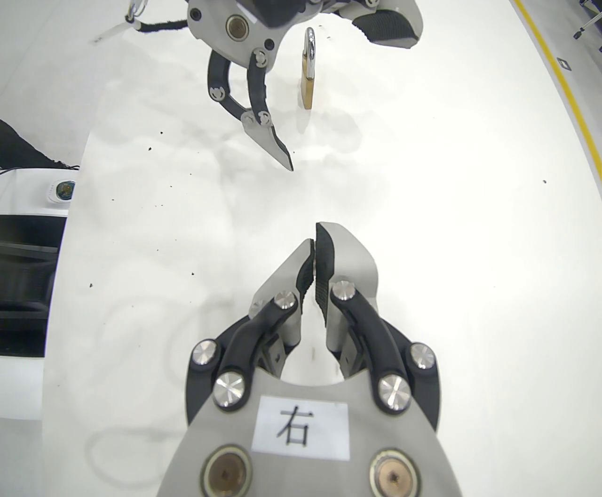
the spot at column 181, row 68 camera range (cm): 25.1
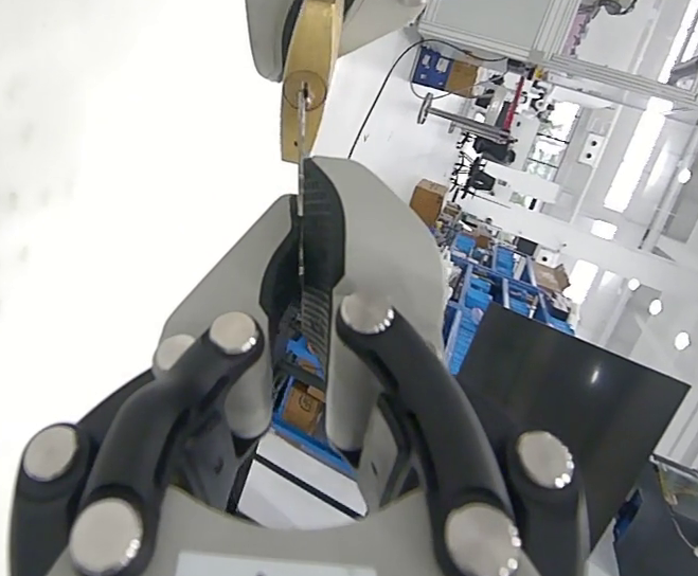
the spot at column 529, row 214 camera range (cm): 616.1
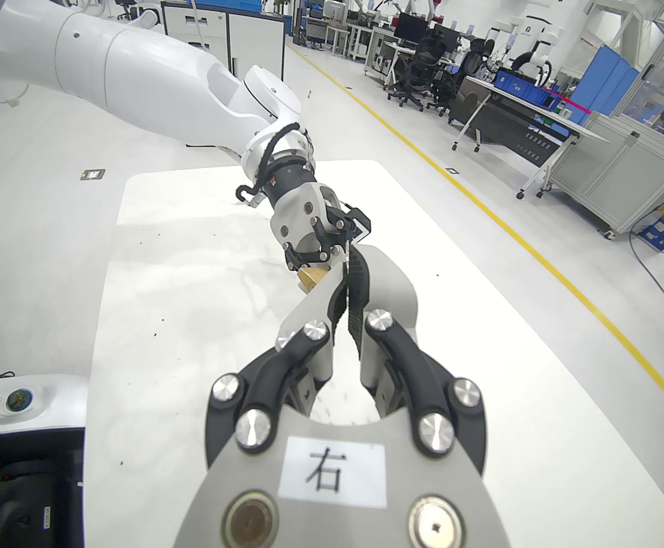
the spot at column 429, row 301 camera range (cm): 40.1
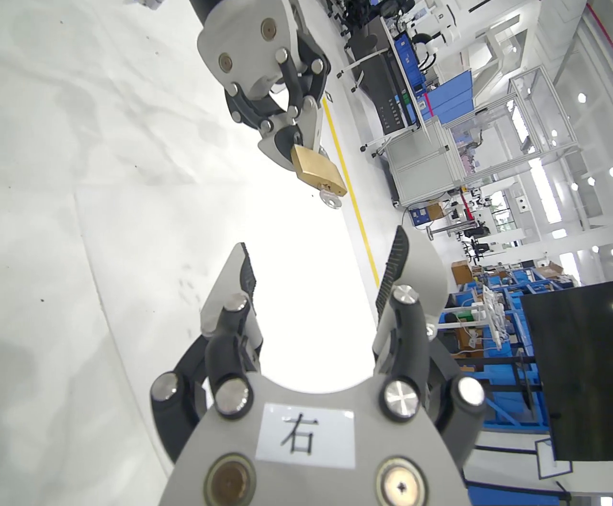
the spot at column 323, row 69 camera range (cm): 15.2
